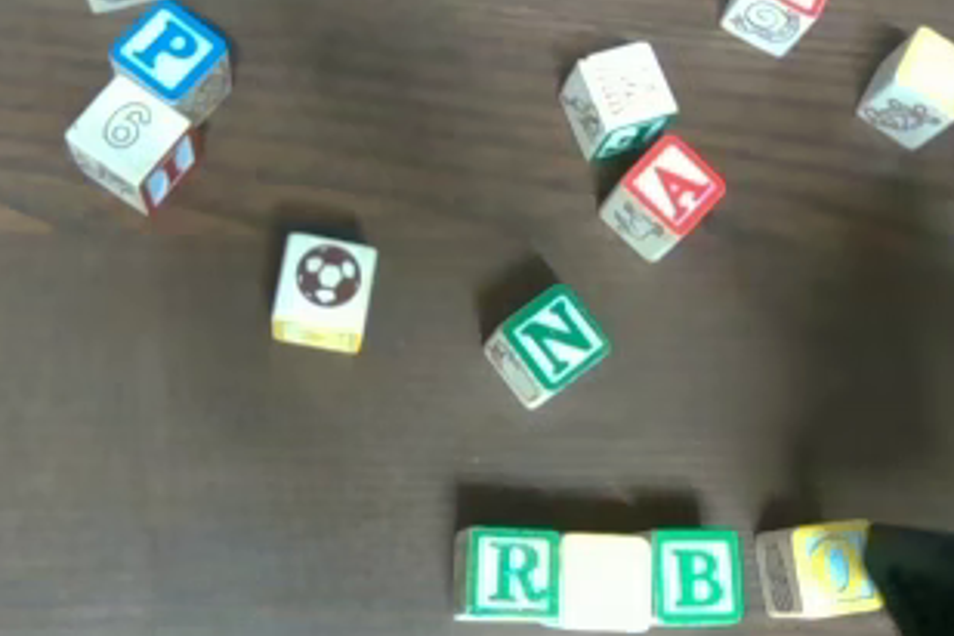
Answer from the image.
If the image were rotated 180 degrees, which side would the blue-bordered cube @ (168, 54) be on, left or right? right
If this photo were printed and then turned round through a full circle, which side would the blue-bordered cube @ (168, 54) be on, left or right? left
